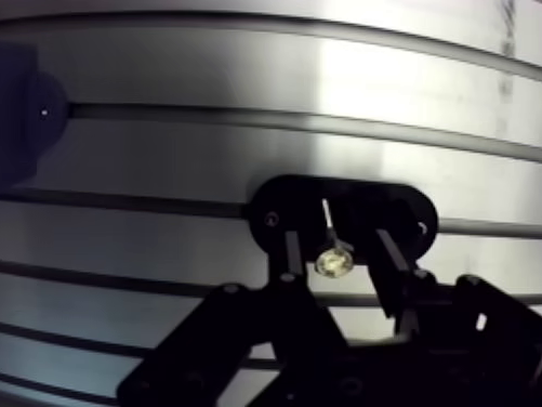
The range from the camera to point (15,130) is 184 mm.
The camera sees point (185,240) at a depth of 227 mm.
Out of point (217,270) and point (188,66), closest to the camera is point (188,66).
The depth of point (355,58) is 202 mm.
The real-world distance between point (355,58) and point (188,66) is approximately 85 mm.
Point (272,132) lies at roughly 212 mm from the camera.
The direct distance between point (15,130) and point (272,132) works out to 136 mm.
